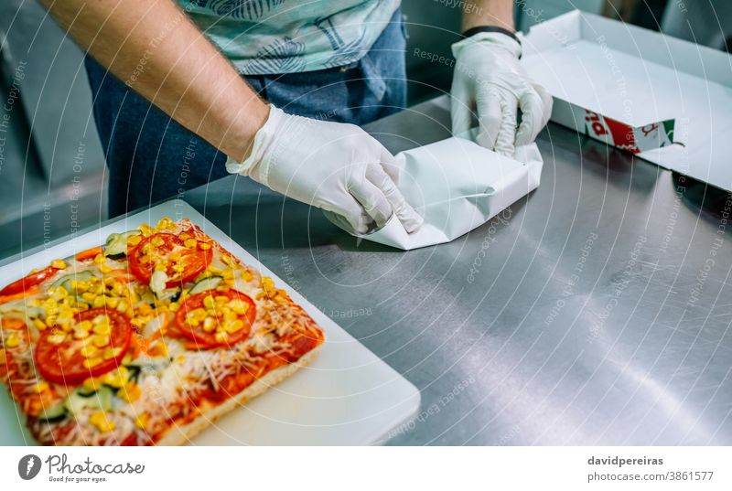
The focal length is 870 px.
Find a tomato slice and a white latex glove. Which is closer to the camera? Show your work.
Tomato slice: at (71, 353), depth ≈ 66.6 cm
White latex glove: at (328, 169), depth ≈ 80.9 cm
Compare the depths: 66.6 < 80.9
Closer: tomato slice
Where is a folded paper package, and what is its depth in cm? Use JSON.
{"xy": [455, 190], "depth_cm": 85.7}
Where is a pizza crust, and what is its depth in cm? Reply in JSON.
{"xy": [235, 401], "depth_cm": 67.4}
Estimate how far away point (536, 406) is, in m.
0.687
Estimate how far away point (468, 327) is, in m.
0.747
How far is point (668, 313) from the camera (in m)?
0.764
